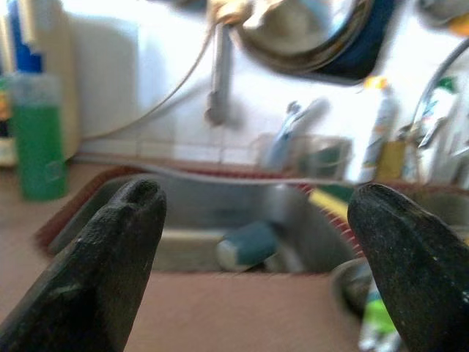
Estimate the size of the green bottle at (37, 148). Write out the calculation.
True span ≈ 16.3 cm
Edges: (32, 74), (42, 199)
Span in pixels = √((42 − 32)² + (199 − 74)²) = 125 px
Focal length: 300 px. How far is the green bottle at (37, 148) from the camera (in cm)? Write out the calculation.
Distance from the camera = focal length × true span ÷ span in pixels = 300 × 16.3 ÷ 125 = 39.1 cm
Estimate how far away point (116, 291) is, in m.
0.067
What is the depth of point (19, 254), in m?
0.299
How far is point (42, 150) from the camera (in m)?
0.387
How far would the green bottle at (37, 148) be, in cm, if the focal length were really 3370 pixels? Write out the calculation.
Distance from the camera = focal length × true span ÷ span in pixels = 3370 × 16.3 ÷ 125 = 439.4 cm
